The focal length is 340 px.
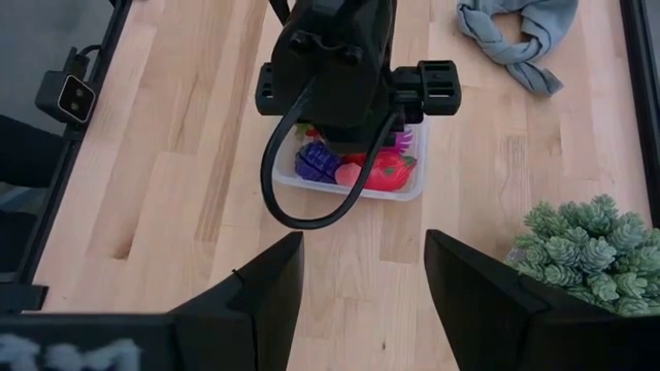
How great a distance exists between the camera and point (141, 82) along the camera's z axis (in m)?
0.43

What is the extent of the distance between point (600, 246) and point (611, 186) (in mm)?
225

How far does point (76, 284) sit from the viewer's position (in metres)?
0.36

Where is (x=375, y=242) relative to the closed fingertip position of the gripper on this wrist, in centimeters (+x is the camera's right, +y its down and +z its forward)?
(4.1, 4.6, 28.3)

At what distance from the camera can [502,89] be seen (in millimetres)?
462

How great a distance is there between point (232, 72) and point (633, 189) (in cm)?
54.9

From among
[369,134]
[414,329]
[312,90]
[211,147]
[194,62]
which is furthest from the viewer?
[194,62]

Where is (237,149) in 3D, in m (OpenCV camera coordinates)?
(-0.116, -0.046, 0.411)

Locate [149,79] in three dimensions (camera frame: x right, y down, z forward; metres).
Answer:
(-0.237, -0.140, 0.429)

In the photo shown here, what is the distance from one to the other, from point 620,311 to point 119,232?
0.49m

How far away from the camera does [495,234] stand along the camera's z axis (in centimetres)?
40.5

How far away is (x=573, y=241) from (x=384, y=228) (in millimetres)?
185

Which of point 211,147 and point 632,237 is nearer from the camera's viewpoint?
point 632,237

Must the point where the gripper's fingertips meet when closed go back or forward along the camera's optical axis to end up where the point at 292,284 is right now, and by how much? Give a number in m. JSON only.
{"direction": "back", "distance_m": 0.023}

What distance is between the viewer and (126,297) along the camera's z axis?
0.36m

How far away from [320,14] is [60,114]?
370mm

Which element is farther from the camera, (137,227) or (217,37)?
(217,37)

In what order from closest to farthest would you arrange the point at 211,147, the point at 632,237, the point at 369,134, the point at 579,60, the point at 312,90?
the point at 312,90 < the point at 369,134 < the point at 632,237 < the point at 211,147 < the point at 579,60

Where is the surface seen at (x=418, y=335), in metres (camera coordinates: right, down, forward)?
(0.095, 0.164, 0.368)

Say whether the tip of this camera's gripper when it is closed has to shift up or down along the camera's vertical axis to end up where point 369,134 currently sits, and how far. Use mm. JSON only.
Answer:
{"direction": "up", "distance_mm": 58}

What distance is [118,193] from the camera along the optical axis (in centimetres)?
38.7

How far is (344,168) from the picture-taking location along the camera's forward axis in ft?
1.18

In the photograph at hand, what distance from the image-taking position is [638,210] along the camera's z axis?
0.42 meters

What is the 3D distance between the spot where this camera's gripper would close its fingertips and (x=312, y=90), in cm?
10.9

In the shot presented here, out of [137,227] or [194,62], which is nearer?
[137,227]

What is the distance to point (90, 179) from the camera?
0.39 metres

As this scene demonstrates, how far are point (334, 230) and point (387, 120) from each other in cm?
18.2
